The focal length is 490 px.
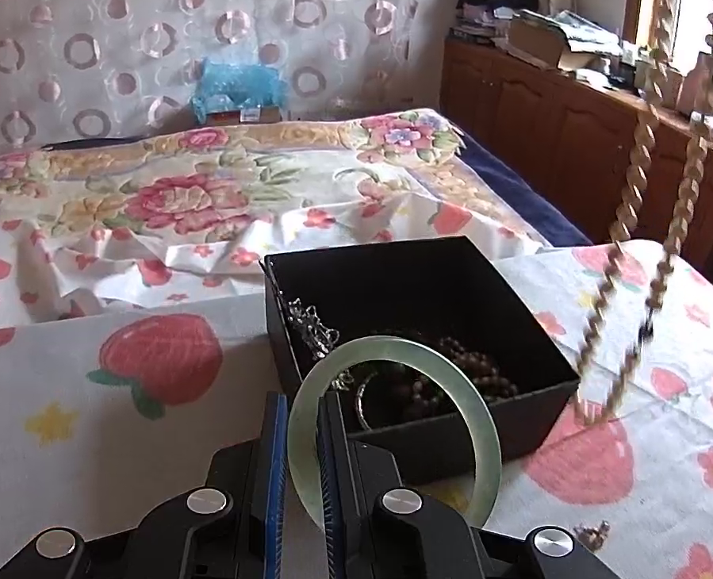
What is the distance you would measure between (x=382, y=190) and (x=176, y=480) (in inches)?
38.70

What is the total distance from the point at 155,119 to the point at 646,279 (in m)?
1.966

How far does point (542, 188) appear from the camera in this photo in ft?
5.793

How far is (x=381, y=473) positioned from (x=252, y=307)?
245 millimetres

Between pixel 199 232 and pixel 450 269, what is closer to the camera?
pixel 450 269

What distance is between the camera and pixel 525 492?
0.224 meters

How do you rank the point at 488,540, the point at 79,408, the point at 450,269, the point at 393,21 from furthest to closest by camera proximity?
the point at 393,21
the point at 450,269
the point at 79,408
the point at 488,540

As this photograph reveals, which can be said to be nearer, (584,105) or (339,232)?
(339,232)

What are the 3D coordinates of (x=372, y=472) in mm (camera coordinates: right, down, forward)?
(4, 36, 92)

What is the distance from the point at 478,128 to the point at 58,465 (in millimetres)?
2146

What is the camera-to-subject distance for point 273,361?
0.284 metres

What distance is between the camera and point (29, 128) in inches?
64.07

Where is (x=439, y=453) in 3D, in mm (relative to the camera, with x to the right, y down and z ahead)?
(38, 73, 207)

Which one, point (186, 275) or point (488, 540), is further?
point (186, 275)

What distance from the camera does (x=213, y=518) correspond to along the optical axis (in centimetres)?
7.2

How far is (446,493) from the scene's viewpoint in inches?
8.73

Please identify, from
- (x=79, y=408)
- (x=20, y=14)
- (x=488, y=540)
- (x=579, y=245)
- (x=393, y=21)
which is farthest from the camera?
(x=393, y=21)

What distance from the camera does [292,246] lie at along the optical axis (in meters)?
0.888

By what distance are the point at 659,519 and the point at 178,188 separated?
3.607 ft

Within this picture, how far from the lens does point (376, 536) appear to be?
3.01 inches

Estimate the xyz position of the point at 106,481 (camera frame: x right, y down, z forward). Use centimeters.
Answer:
(-12.1, 9.6, 20.5)

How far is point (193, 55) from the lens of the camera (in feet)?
5.816

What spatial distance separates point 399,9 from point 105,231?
1692mm
